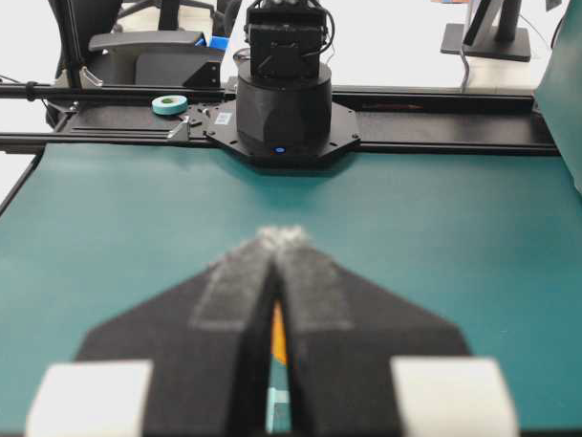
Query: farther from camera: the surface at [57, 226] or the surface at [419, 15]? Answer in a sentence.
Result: Depth comparison of the surface at [57, 226] and the surface at [419, 15]: the farther is the surface at [419, 15].
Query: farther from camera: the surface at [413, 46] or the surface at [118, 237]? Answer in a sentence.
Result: Depth comparison of the surface at [413, 46] and the surface at [118, 237]: the farther is the surface at [413, 46].
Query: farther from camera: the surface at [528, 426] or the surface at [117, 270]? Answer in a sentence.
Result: Depth comparison of the surface at [528, 426] and the surface at [117, 270]: the farther is the surface at [117, 270].
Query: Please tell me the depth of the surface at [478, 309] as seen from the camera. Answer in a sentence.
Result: In this image, the depth of the surface at [478, 309] is roughly 57.5 cm.
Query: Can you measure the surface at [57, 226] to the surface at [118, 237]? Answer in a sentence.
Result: From the surface at [57, 226] to the surface at [118, 237] it is 6.9 cm.
